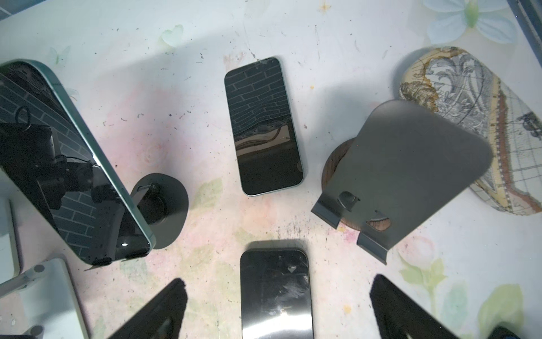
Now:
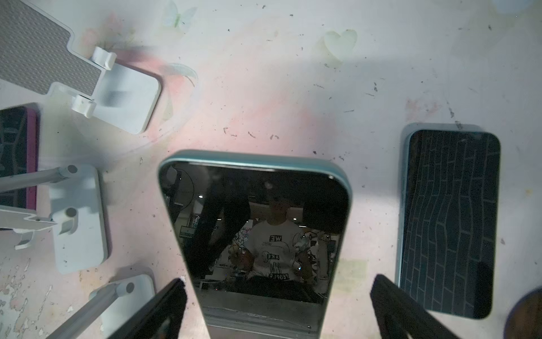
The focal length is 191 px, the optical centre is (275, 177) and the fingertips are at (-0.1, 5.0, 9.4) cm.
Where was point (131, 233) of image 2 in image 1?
[43, 232]
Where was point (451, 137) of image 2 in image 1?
[249, 68]
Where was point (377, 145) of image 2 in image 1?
[211, 94]
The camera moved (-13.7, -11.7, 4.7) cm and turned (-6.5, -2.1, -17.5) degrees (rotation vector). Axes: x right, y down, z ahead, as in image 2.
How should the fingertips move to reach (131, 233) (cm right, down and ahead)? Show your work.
In image 1: (43, 232)
Lens distortion: small
With the camera's turn undone = (43, 232) rotated by (6.5, 2.1, 17.5) degrees = (58, 141)
Parallax in y = 141 - 233 = -92 px
Pixels from centre = 141 - 177 = -36 px
Depth = (focal length × move down - pixels from centre × move ahead) / parallax = (191 × (-11.7) - (-36) × 4.7) / (-92) = (-2234.7 - (-169.2)) / (-92) = -2065.5 / (-92) = 22.5 cm
Right of the camera ≈ -17.1 cm
Down from the camera ≈ 6.1 cm
From the fingertips = (right, down, depth) - fingertips = (-17.1, 6.1, 22.5) - (-0.1, 5.0, 9.4) = (-17.0, 1.1, 13.1) cm
Is that point where the fingertips would close? no
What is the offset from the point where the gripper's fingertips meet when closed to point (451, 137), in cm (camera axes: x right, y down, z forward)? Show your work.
In image 1: (249, 68)
Lens distortion: small
With the camera's turn undone = (249, 68) rotated by (6.5, 2.1, 17.5) degrees = (294, 36)
Parallax in x = 294 - 451 = -157 px
Pixels from centre = 294 - 275 = 19 px
Depth = (focal length × move right - pixels from centre × move ahead) / parallax = (191 × (-13.7) - 19 × 4.7) / (-157) = (-2616.7 - 89.3) / (-157) = -2706 / (-157) = 17.2 cm
Right of the camera ≈ 15.8 cm
Down from the camera ≈ -3.4 cm
From the fingertips = (right, down, depth) - fingertips = (15.8, -3.4, 17.2) - (-0.1, 5.0, 9.4) = (15.9, -8.4, 7.8) cm
Is that point where the fingertips would close? no
